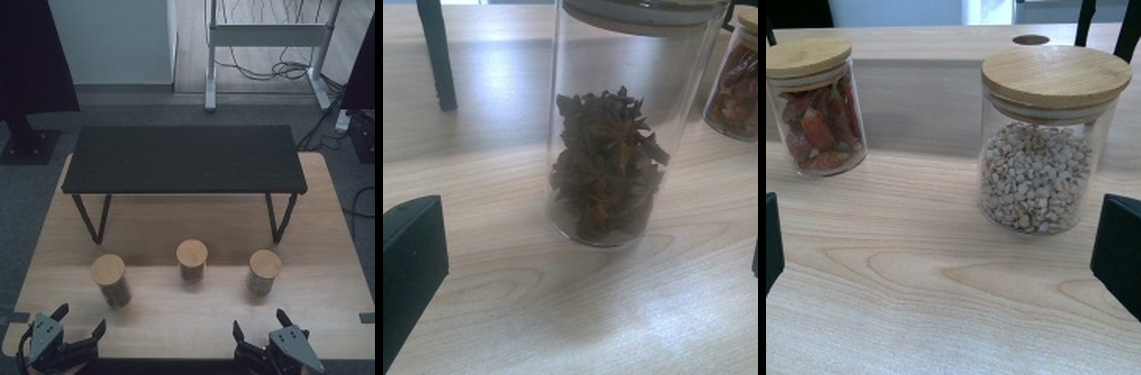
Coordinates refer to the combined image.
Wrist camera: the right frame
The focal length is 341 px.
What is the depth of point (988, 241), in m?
0.197
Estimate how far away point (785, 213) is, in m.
0.233
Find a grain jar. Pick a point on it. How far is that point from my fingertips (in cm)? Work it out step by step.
Where the fingertips would meet: pixel (933, 207), depth ≈ 11.2 cm
Grain jar: pixel (1043, 147), depth ≈ 16.8 cm
Forward = object depth - fingertip depth = 16.8 - 11.2 = 5.6 cm
Right of the fingertips ≈ 5.9 cm
Down from the fingertips ≈ -2.6 cm
Distance = √(forward² + right² + down²) = √(5.6² + 5.9² + (-2.6)²) = 8.5 cm
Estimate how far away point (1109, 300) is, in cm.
16.0
